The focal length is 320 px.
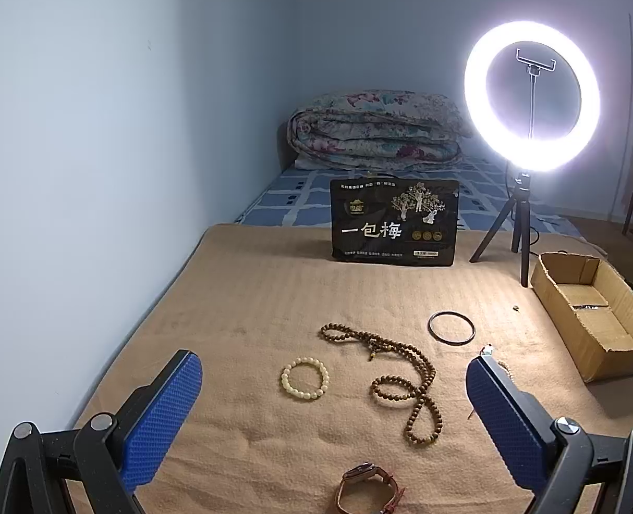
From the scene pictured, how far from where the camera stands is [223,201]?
2.652 ft

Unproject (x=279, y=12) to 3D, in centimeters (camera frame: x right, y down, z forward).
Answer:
(-16.6, -102.5, 105.3)

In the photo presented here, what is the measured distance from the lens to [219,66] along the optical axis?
682mm

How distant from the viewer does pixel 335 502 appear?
0.223 meters

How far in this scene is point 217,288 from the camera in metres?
0.542

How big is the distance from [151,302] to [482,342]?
21.40 inches

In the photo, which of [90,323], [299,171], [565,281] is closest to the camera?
[90,323]

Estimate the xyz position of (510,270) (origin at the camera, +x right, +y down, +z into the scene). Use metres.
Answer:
(0.385, 0.025, 0.556)

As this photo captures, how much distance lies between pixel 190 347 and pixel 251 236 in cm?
34.0

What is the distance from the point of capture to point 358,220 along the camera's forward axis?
0.591 metres

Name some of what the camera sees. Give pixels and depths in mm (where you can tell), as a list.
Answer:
- black snack bag [394, 222]: 583 mm
- tan blanket [246, 300]: 511 mm
- lit ring light [532, 97]

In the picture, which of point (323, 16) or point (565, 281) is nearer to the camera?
point (565, 281)

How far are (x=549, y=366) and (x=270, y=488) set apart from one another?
1.246 ft

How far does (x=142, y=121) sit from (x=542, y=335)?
2.390 feet

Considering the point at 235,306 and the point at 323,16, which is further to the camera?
the point at 323,16

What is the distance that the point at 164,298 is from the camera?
51.8 centimetres

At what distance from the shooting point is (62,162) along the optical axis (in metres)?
0.304

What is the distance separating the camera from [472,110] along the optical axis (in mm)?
446
